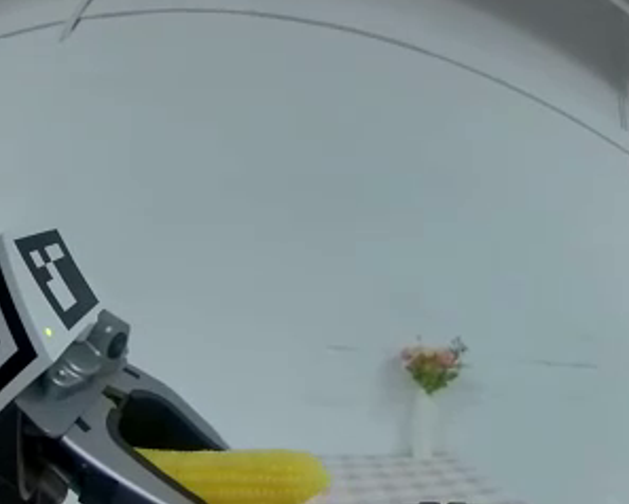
From the camera, how far is the spot at <327, 397>? Tell me briefly. The spot at <327, 397> sits about 83.6 centimetres away.
Quick one: the spot at <303, 164> nearer the lens than the spot at <454, 469>? No.
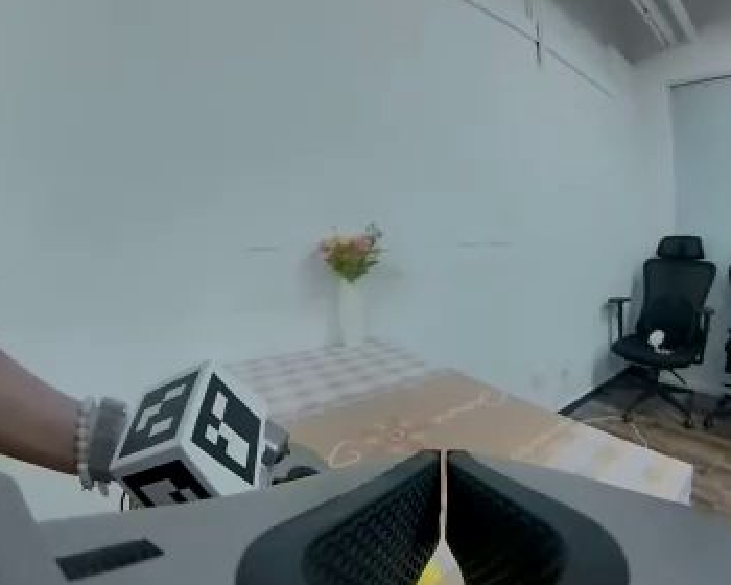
From the camera, how far is the spot at <260, 423>? Tell me briefly. The spot at <260, 423> sits about 21.5 centimetres away.
Quick one: the spot at <205, 460> nearer the lens than the spot at <531, 134>? Yes.
